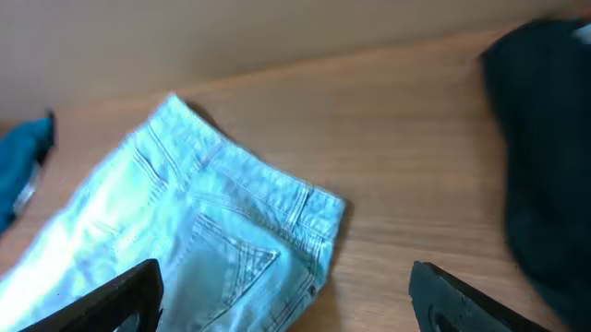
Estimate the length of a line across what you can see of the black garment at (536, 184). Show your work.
Real size ~ 19.7 cm
Opposite edges: (536, 21), (536, 288)
Size in pixels = 288 - 21 = 267 px
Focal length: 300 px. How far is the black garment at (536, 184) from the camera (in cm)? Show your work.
Distance from the camera = focal length * real size / size in pixels = 300 * 19.7 / 267 = 22.1 cm
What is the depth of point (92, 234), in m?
0.440
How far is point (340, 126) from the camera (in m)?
0.346
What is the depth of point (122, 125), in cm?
54.8
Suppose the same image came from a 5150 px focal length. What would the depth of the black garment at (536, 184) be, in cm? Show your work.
Distance from the camera = focal length * real size / size in pixels = 5150 * 19.7 / 267 = 380.0 cm
